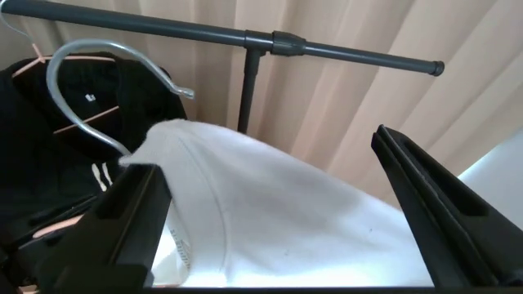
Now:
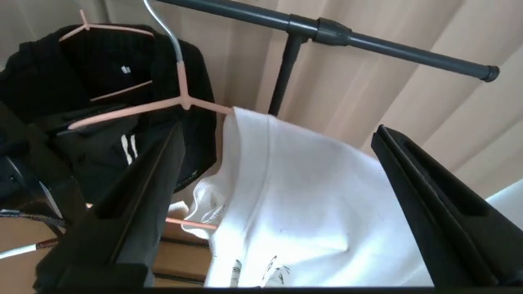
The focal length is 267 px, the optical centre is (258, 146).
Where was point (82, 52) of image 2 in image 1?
[40, 86]
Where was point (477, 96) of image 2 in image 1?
[434, 86]
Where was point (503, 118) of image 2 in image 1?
[460, 103]
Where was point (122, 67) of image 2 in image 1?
[87, 95]
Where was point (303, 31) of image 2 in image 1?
[260, 45]
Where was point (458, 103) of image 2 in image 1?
[418, 94]
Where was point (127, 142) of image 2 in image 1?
[99, 171]
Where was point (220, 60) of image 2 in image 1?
[187, 76]
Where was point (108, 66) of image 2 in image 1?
[70, 96]
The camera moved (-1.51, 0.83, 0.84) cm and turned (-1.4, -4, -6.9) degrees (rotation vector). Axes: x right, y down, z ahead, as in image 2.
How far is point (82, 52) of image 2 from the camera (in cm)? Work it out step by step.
Same point in image 1: (40, 86)
Lens distortion: small
Without the rotation = (40, 86) rotated by (1.4, 4, 6.9) degrees = (77, 59)
Disparity in y = 59 - 52 = 7 px, too small to triangulate
Estimated depth ~ 44.1 cm
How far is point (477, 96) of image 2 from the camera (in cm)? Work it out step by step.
Same point in image 1: (434, 86)
Lens distortion: small
Without the rotation = (434, 86) rotated by (1.4, 4, 6.9) degrees = (470, 100)
Disparity in x = 470 - 477 = -7 px, too small to triangulate
Estimated depth ~ 69.7 cm
